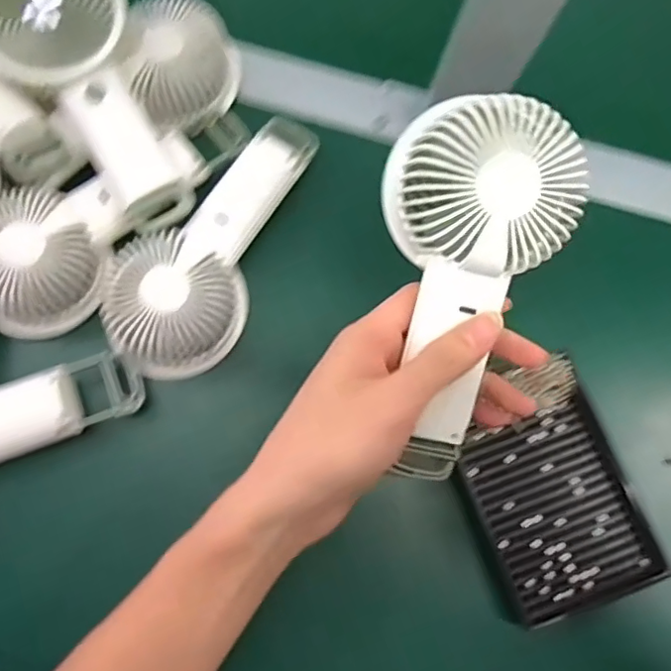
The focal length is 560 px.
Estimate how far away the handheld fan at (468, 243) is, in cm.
27.0
